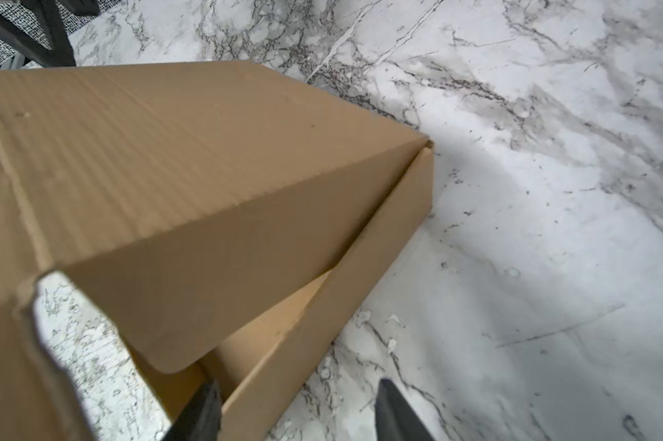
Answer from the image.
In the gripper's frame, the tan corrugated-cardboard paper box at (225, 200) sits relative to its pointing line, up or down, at 1.8 inches up.
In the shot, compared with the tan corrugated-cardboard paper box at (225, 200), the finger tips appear lower.
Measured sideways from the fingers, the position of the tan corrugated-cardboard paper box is 0.8 inches to the left.
